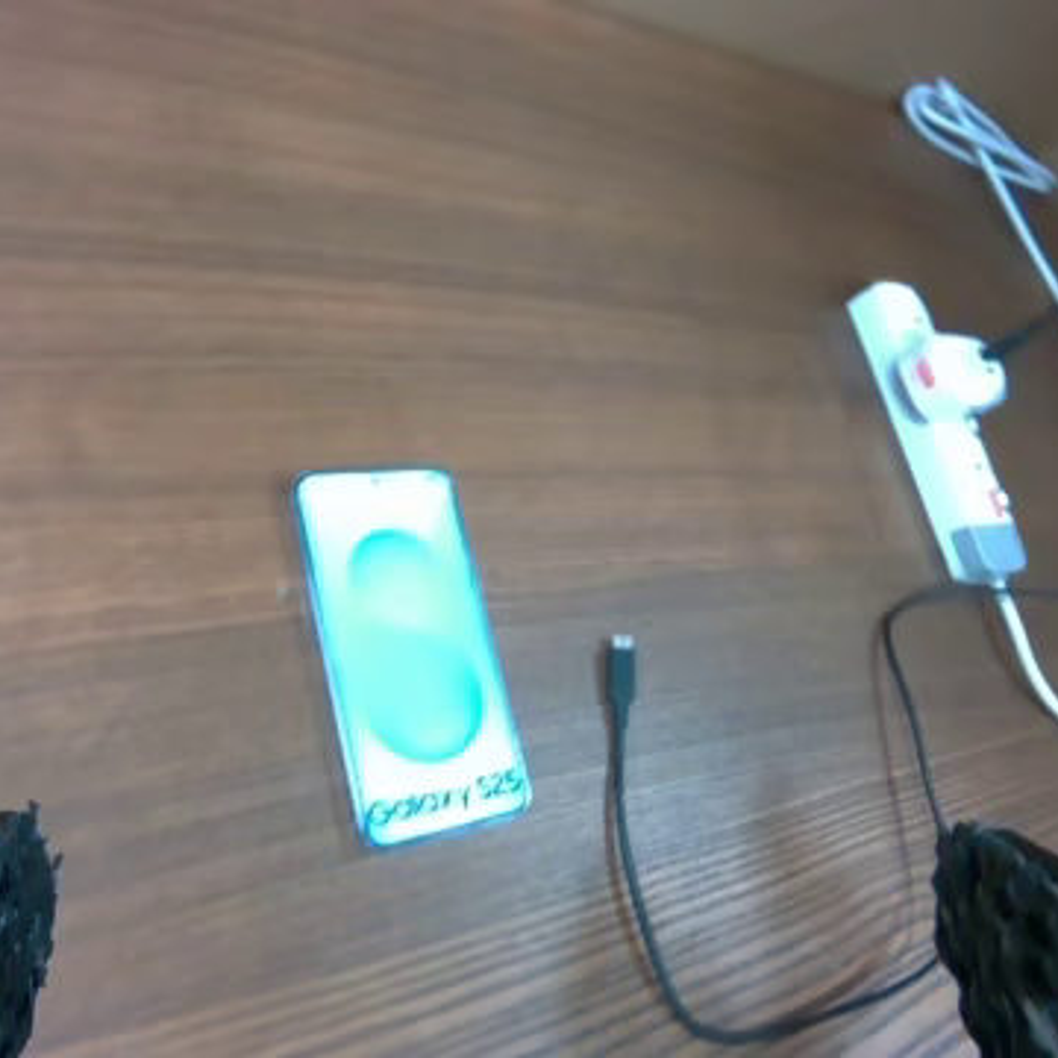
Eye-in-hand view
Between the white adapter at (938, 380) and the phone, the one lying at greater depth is the white adapter.
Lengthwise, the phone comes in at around six inches.
